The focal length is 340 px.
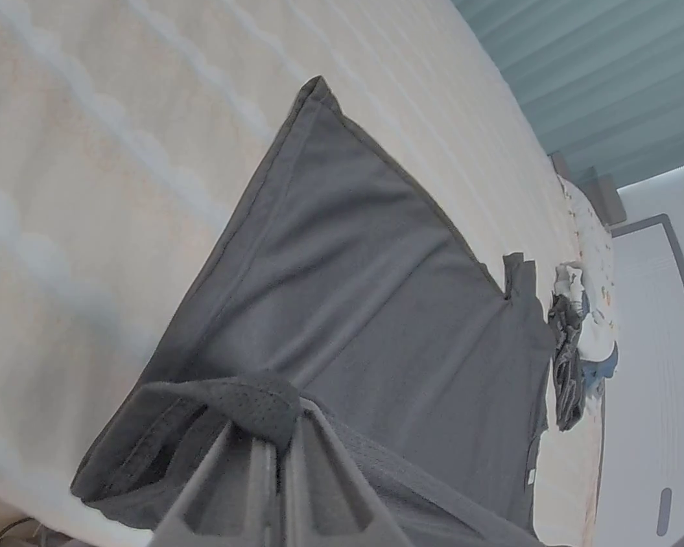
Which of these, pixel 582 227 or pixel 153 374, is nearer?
pixel 153 374

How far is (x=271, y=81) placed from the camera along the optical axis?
0.22 meters

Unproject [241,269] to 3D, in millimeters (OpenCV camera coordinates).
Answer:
(-53, -2, 174)

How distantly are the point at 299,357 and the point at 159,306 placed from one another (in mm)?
83

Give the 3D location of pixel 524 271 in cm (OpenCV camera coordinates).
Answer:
(29.6, 0.3, 53.0)

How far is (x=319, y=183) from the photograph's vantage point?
227mm

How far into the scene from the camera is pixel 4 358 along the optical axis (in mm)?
89

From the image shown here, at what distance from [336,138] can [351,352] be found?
16.0 cm

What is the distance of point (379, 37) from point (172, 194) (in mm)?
381

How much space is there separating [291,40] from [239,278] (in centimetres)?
21.9

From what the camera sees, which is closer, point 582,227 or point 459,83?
point 459,83

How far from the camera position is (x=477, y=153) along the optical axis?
0.54 meters

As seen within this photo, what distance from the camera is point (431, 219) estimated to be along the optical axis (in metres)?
0.34

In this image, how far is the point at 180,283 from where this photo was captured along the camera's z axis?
15.1cm

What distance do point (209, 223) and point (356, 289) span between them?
0.11 metres

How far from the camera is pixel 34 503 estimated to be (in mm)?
88

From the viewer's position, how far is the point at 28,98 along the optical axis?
0.10 meters

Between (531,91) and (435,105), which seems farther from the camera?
(531,91)

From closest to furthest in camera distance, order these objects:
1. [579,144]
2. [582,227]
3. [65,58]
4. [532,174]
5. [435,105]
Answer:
[65,58] → [435,105] → [532,174] → [582,227] → [579,144]

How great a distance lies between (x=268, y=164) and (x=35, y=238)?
140 millimetres

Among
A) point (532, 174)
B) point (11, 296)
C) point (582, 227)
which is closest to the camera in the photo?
point (11, 296)

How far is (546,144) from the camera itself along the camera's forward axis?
1620mm

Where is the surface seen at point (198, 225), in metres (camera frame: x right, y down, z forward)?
(-0.074, -0.024, 0.164)
